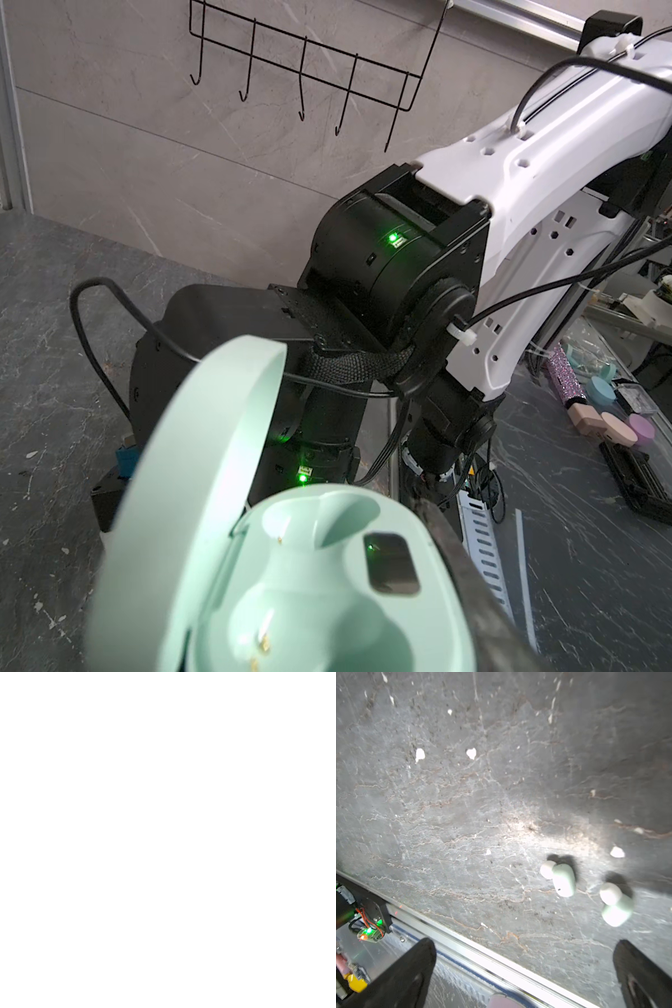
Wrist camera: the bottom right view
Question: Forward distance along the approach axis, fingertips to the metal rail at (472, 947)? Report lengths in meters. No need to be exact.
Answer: Roughly 0.09 meters.

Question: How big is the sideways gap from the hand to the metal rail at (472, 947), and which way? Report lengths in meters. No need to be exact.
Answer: Best guess: 0.07 meters to the left.

